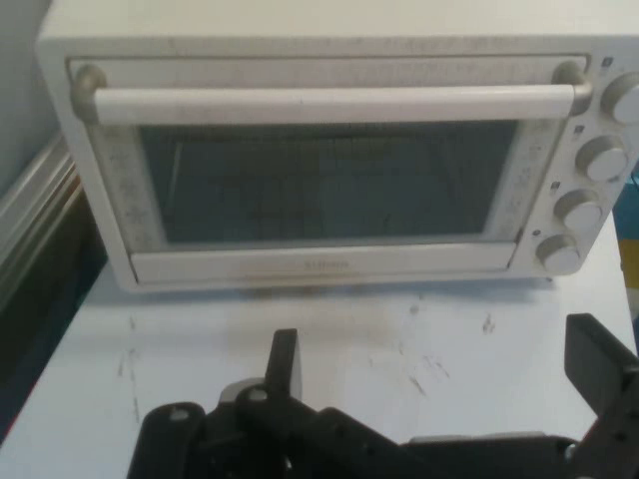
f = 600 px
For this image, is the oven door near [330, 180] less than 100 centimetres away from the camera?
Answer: Yes
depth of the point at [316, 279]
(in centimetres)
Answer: 60.3 centimetres
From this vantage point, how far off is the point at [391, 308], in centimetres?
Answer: 61.9 centimetres
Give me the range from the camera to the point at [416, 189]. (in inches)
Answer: 21.2 inches
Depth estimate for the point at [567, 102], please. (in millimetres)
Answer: 442 millimetres
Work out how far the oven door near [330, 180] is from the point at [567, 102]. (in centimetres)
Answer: 19.6 centimetres
